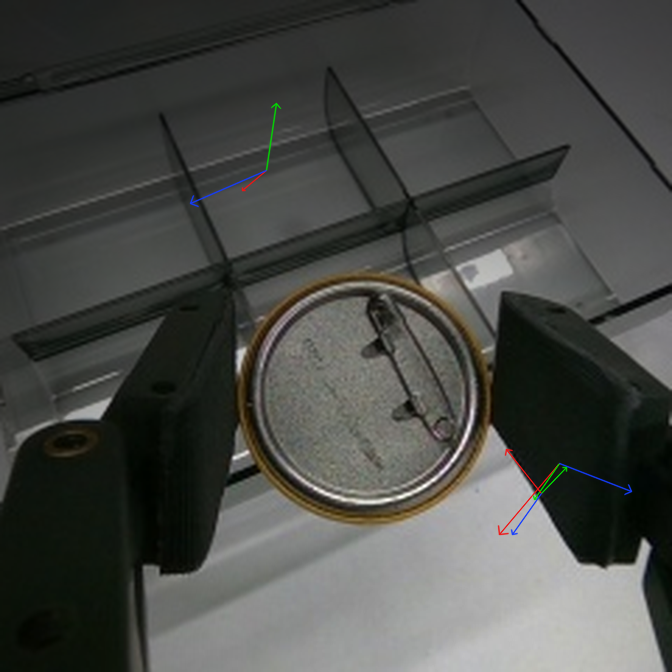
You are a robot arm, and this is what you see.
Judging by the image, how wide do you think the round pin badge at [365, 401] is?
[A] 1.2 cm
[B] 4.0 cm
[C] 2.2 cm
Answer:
B
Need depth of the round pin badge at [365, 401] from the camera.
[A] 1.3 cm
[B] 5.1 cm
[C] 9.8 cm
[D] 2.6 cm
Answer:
C
